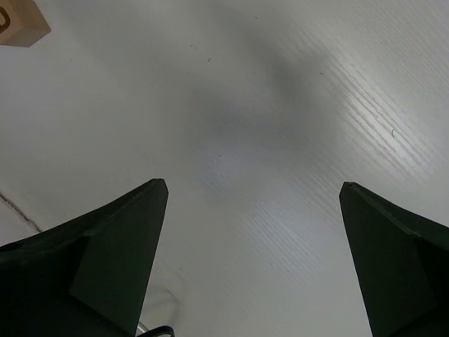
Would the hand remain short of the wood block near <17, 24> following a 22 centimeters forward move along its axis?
No.
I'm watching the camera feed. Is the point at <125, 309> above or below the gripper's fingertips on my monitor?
Below.
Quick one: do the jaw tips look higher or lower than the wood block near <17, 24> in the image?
Lower.
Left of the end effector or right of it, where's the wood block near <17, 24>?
Left.
